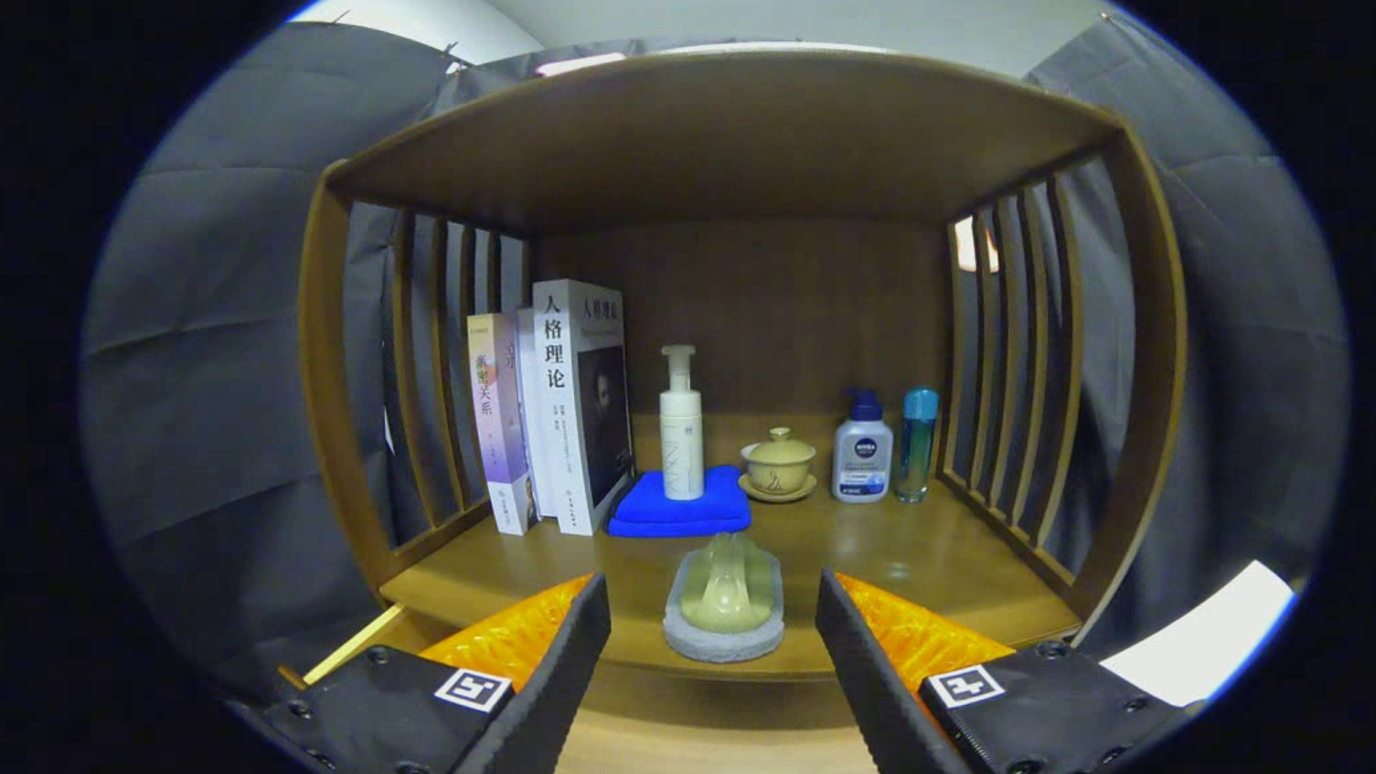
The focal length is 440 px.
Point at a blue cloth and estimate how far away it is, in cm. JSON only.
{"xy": [652, 516], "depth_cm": 39.5}
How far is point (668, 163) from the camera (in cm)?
30.7
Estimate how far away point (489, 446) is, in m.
0.36
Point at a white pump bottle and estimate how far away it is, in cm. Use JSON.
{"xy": [682, 402], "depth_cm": 43.6}
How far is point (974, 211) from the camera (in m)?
0.37
